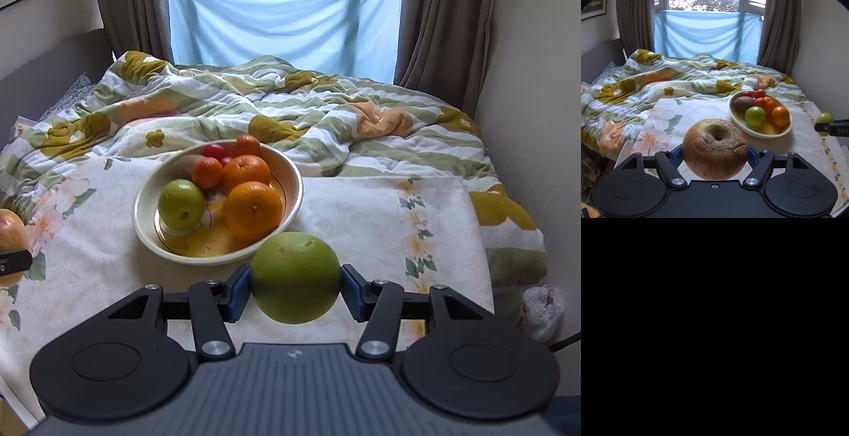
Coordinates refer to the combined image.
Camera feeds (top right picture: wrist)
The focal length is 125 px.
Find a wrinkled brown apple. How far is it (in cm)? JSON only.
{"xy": [715, 149], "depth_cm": 10.2}
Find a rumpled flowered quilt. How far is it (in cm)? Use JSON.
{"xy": [664, 79], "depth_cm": 82.1}
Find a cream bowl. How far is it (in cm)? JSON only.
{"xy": [748, 132], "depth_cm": 28.5}
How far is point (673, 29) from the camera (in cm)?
117.5
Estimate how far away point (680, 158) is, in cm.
11.3
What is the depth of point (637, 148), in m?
0.250
